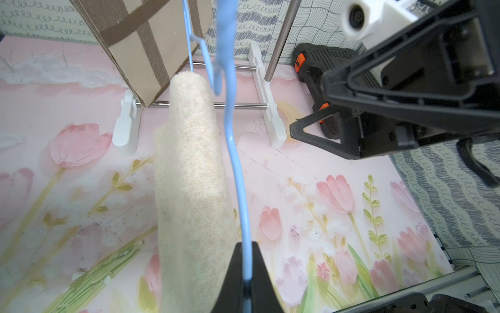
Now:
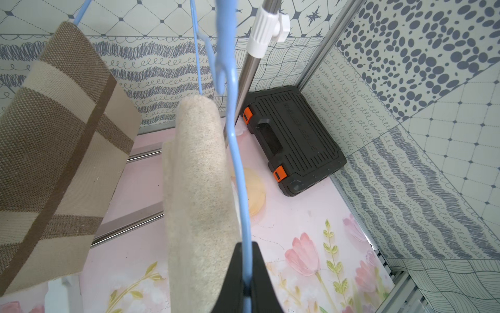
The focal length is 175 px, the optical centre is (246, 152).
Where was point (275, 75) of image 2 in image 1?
[335, 29]
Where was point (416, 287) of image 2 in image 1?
[488, 287]
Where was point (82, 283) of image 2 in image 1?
[140, 131]
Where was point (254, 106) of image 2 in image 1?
[308, 52]
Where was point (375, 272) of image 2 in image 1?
[426, 246]
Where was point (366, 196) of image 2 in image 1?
[425, 167]
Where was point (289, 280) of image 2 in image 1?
[317, 205]
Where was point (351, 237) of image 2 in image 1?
[398, 201]
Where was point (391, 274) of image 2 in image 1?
[451, 262]
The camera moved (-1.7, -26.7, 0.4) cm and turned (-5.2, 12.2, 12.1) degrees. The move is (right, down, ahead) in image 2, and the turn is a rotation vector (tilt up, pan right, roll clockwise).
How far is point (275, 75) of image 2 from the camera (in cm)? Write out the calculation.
Match in image 1: (335, 29)
Lens distortion: small, but non-square pixels can throw off triangulation
Depth ~ 65.1 cm
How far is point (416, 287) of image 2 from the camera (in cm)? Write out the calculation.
Match in image 1: (488, 287)
Lens distortion: small, but non-square pixels can throw off triangulation
Depth ~ 57.3 cm
